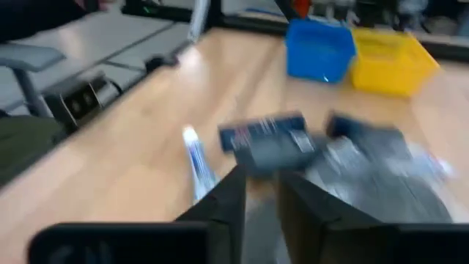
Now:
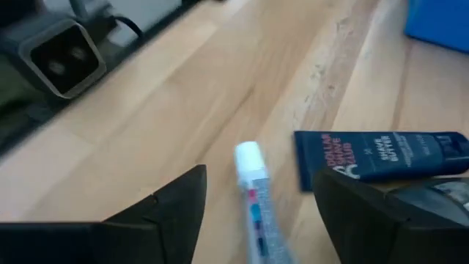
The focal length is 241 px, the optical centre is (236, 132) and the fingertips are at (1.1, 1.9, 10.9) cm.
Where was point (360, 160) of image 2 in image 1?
[252, 134]
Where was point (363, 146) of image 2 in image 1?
[255, 129]
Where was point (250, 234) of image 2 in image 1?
[193, 170]
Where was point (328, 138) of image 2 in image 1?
[237, 128]
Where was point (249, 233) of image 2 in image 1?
[192, 171]
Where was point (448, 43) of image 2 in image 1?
[311, 77]
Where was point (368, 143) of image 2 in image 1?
[258, 128]
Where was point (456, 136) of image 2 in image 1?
[300, 118]
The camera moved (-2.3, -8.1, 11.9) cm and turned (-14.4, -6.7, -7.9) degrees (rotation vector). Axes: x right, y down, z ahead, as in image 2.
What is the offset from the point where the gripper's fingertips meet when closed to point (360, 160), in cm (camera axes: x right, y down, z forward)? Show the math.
Same point in image 1: (252, 134)
Lens distortion: small
Without the rotation = (252, 134) rotated by (14.4, 6.7, 7.9) degrees = (285, 76)
Parallax in y = 76 − 160 = -84 px
Pixels from centre = 76 − 132 = -56 px
Depth = (focal length × move down − pixels from centre × move ahead) / parallax = (241 × (-8.1) − (-56) × 11.9) / (-84) = (-1952.1 − (-666.4)) / (-84) = -1285.7 / (-84) = 15.3 cm
Right of the camera = (x − centre x) × depth / focal length = (360 − 236) × 15.3 / 241 = 7.9 cm
Down from the camera = (y − centre y) × depth / focal length = (160 − 132) × 15.3 / 241 = 1.8 cm
From the fingertips = (right, down, depth) − fingertips = (7.9, 1.8, 15.3) − (1.1, 1.9, 10.9) = (6.8, -0.1, 4.4) cm
Is that point where the fingertips would close? no
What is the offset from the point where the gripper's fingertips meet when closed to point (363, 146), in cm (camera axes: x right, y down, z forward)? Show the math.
Same point in image 1: (255, 129)
Lens distortion: small
Without the rotation = (255, 129) rotated by (14.4, 6.7, 7.9) degrees = (290, 71)
Parallax in y = 71 − 146 = -75 px
Pixels from centre = 71 − 132 = -61 px
Depth = (focal length × move down − pixels from centre × move ahead) / parallax = (241 × (-8.1) − (-61) × 11.9) / (-75) = (-1952.1 − (-725.9)) / (-75) = -1226.2 / (-75) = 16.3 cm
Right of the camera = (x − centre x) × depth / focal length = (363 − 236) × 16.3 / 241 = 8.6 cm
Down from the camera = (y − centre y) × depth / focal length = (146 − 132) × 16.3 / 241 = 0.9 cm
From the fingertips = (right, down, depth) − fingertips = (8.6, 0.9, 16.3) − (1.1, 1.9, 10.9) = (7.5, -1.0, 5.4) cm
Is that point where the fingertips would close? no
